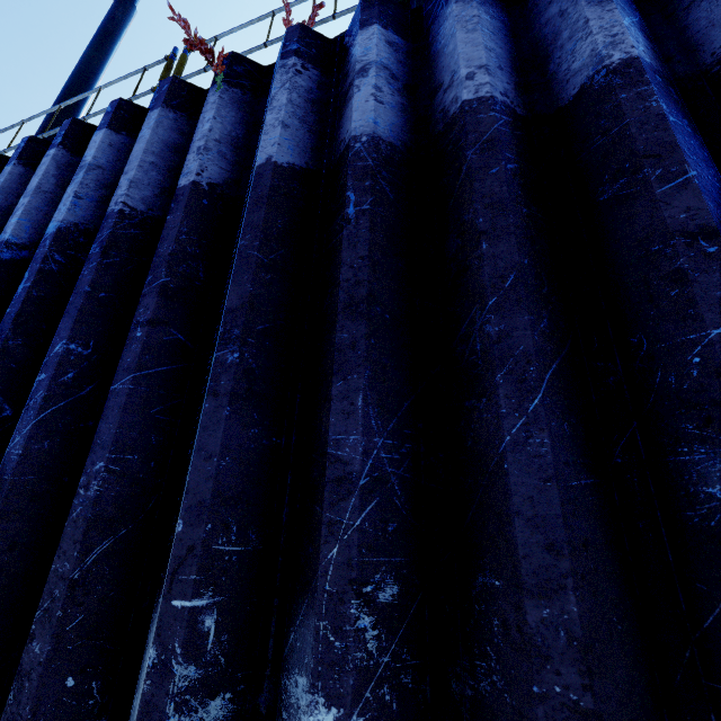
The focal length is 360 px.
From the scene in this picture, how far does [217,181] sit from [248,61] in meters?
1.12

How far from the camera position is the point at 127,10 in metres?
6.53

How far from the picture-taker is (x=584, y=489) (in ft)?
2.95

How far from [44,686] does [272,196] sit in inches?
75.8

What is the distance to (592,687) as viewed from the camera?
72 centimetres

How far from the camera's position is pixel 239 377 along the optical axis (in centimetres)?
132

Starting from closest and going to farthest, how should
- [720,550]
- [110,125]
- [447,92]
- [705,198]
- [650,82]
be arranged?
1. [720,550]
2. [705,198]
3. [650,82]
4. [447,92]
5. [110,125]

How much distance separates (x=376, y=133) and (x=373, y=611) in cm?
180

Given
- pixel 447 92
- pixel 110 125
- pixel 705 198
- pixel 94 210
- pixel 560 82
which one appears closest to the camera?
pixel 705 198

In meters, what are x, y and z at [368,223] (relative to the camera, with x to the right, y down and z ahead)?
(0.03, -0.53, 1.40)

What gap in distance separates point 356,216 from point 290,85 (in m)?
1.18

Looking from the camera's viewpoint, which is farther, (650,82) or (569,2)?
(569,2)

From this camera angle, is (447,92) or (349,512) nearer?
(349,512)

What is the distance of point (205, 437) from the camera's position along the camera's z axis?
49.0 inches

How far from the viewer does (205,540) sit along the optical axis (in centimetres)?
111

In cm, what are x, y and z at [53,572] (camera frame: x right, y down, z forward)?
(-104, 72, 122)

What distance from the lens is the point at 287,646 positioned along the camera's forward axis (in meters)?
1.02

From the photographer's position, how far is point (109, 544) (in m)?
1.27

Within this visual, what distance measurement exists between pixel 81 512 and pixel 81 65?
7.61 metres

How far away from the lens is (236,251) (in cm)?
166

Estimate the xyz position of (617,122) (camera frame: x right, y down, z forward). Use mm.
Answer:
(883, -817, 1236)

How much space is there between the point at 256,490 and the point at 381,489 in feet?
1.48

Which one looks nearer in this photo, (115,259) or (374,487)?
(374,487)
